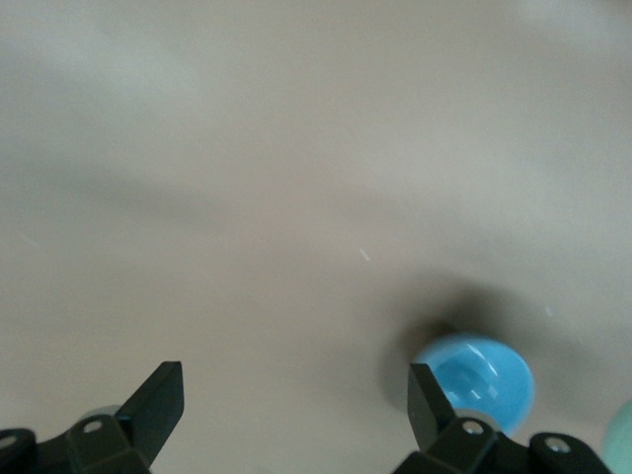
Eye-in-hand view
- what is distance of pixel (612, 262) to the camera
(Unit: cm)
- 43.6 centimetres or so.
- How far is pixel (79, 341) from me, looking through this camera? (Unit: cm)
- The camera is 40.6 centimetres from pixel (79, 341).
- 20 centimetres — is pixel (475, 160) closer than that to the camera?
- No
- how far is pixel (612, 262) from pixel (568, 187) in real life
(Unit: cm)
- Straight line: 11.1 centimetres.
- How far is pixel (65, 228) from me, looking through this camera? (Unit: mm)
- 375 millimetres, roughly.
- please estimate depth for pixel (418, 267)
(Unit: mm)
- Somewhere near 418 millimetres.
